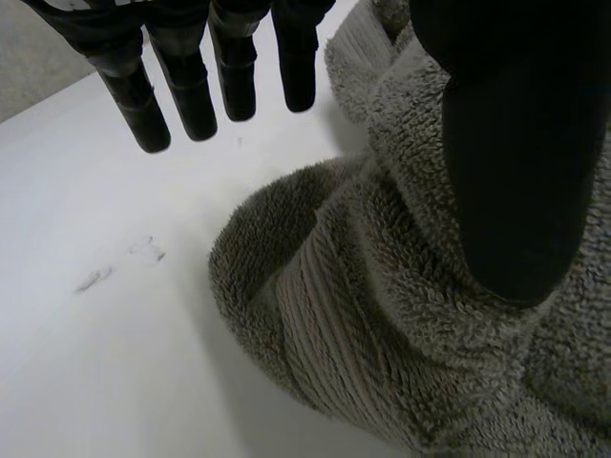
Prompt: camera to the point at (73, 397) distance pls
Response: 7.4 in

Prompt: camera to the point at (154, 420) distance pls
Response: 6.6 in

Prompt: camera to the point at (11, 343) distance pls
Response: 9.1 in

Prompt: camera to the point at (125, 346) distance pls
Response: 7.9 in

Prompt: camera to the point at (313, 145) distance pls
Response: 10.7 in

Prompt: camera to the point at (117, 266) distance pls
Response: 9.8 in

